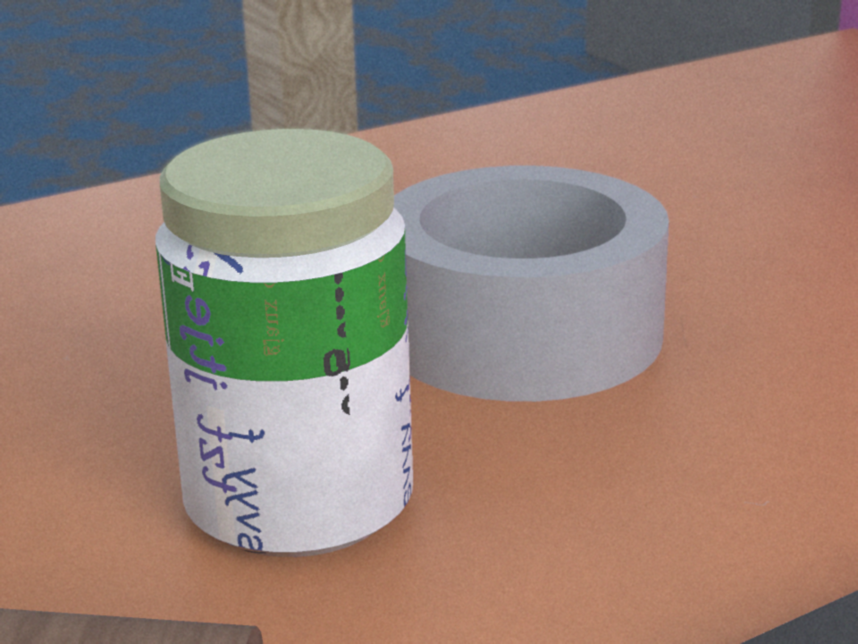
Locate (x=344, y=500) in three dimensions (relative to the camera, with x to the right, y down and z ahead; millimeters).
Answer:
(-25, 52, 462)

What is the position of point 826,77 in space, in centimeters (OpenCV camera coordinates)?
(22.1, -13.6, 87.8)

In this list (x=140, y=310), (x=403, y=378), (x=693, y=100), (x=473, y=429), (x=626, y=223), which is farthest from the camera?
(x=693, y=100)

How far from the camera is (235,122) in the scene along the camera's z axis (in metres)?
2.82

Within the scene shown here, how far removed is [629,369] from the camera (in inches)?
22.27

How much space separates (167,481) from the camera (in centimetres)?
51.3

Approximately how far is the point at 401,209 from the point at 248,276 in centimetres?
17.0

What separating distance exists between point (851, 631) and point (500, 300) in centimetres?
17.5

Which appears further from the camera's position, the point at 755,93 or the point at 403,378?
the point at 755,93

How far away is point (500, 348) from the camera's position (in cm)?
54.7

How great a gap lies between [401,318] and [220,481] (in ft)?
0.23

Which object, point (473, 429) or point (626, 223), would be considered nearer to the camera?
point (473, 429)

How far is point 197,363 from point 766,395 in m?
0.21

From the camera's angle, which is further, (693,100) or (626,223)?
(693,100)

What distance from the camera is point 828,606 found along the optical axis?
1.395 ft

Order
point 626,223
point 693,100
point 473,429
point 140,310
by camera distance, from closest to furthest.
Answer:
point 473,429, point 626,223, point 140,310, point 693,100

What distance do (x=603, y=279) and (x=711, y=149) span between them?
0.852ft

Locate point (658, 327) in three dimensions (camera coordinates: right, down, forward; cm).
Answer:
(8.4, 0.2, 57.7)

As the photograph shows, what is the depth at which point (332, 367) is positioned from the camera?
44.2cm

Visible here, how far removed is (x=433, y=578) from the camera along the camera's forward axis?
461 mm

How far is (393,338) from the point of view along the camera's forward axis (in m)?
0.46

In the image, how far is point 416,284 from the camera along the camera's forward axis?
0.55 metres

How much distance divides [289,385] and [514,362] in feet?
0.42
